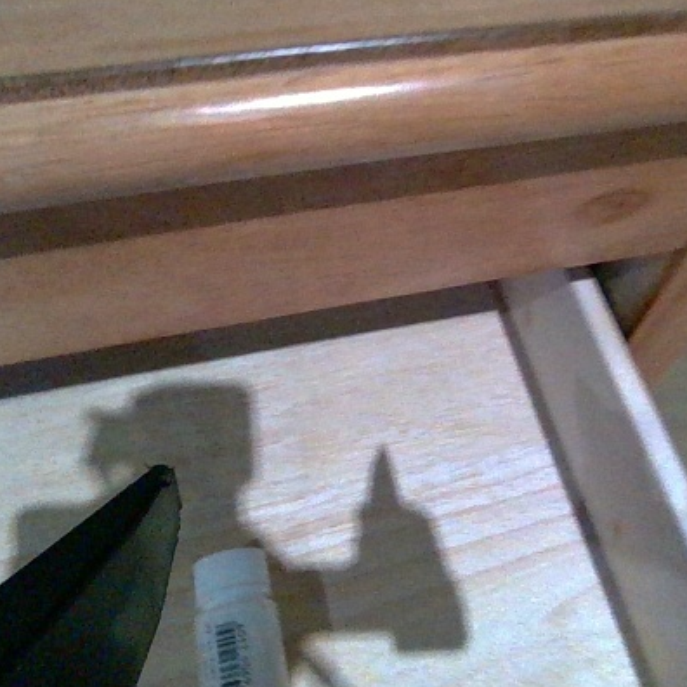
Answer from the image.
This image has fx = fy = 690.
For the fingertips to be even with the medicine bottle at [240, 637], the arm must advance 7.6 centimetres.
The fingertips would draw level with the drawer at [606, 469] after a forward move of 13.6 centimetres.
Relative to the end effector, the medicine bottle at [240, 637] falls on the left.
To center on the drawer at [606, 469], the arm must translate right.
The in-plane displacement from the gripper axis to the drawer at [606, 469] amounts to 7.4 centimetres right and 11.3 centimetres down.
